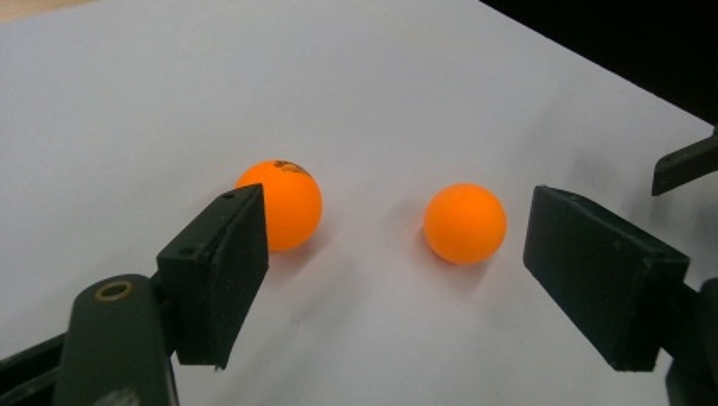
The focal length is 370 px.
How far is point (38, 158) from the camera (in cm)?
17.3
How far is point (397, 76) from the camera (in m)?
0.283
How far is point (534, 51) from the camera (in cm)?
36.4
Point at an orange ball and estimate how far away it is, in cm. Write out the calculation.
Pixel: (292, 193)
Endpoints: (264, 162), (306, 239)
Apparent span = √((306 - 264)² + (239 - 162)²) = 88 px
Physical span ≈ 3.8 cm
Distance = focal length · physical span / apparent span = 370 · 3.8 / 88 = 16.0 cm
